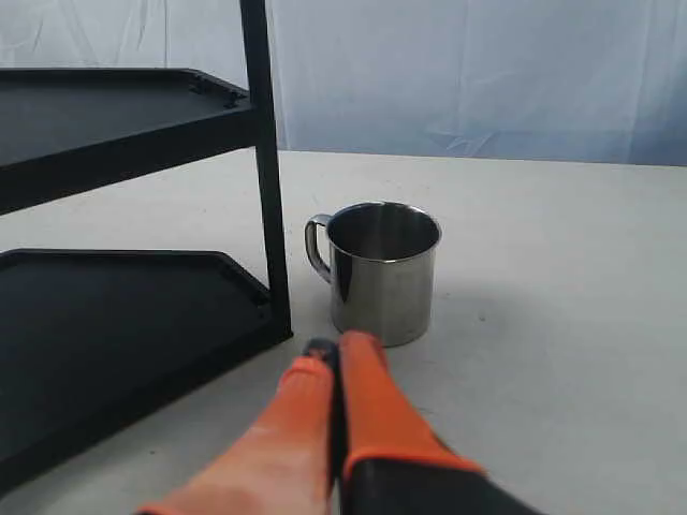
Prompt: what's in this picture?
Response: a metal mug sits on a pale tabletop next to a black two-level rack, with orange gripper fingers in the foreground and a pale bluish sheet behind.

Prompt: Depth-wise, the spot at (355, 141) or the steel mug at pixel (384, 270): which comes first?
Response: the steel mug at pixel (384, 270)

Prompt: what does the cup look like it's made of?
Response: shiny metal, probably stainless steel

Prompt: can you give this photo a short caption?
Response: An orange-tipped gripper points toward a shiny mug beside a black rack.

